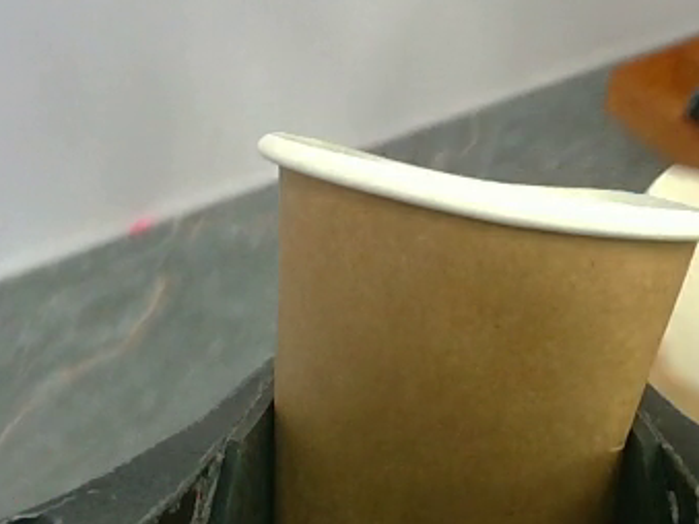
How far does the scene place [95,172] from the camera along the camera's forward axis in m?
0.676

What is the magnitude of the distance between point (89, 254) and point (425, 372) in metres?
0.638

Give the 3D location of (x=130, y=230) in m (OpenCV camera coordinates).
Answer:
(-0.182, -0.027, 0.711)

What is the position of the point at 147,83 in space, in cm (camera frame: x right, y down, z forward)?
(-15.3, -13.7, 64.6)

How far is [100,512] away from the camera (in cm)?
8.3

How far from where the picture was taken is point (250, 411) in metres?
0.115

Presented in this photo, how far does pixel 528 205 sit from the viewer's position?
0.279ft

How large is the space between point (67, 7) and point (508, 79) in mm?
426

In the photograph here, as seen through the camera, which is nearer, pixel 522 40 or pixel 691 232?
pixel 691 232

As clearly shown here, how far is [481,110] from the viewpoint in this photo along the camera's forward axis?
809 mm

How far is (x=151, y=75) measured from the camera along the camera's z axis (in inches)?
25.35

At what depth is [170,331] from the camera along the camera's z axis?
0.634 metres

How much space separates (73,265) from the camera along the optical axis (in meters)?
0.687

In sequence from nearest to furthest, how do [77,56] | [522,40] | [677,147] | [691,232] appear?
[691,232], [77,56], [677,147], [522,40]

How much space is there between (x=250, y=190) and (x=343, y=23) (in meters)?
0.167

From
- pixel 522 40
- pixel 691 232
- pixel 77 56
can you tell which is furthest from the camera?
pixel 522 40

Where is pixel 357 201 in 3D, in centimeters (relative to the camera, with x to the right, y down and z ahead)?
(0.1, -0.7, 9.4)

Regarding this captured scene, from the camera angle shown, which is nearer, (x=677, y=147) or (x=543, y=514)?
(x=543, y=514)

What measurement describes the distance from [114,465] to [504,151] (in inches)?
17.16

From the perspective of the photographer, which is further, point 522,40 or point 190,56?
point 522,40

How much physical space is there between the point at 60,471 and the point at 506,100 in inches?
20.95

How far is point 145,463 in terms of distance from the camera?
0.326 ft

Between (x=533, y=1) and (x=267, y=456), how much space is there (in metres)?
0.734
